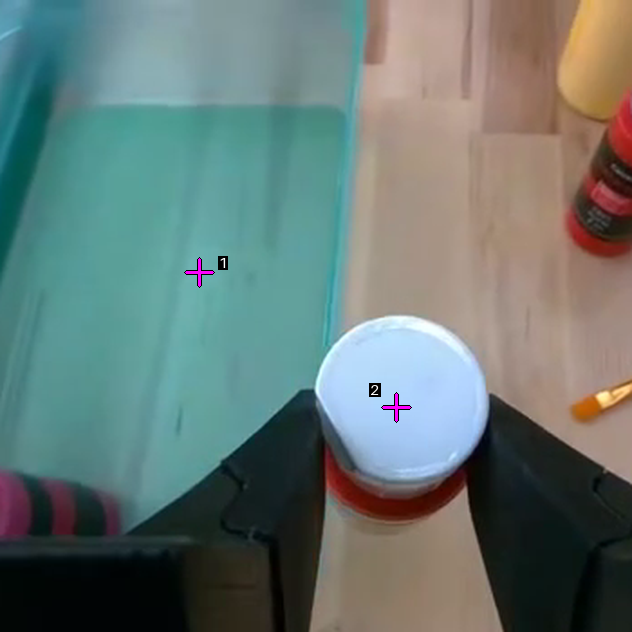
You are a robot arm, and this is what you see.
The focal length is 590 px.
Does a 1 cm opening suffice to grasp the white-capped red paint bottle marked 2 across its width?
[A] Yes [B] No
B

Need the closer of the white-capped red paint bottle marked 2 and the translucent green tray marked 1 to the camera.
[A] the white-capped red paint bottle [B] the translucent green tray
A

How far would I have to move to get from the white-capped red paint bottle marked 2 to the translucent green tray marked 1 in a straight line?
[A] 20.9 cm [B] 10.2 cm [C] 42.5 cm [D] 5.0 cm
A

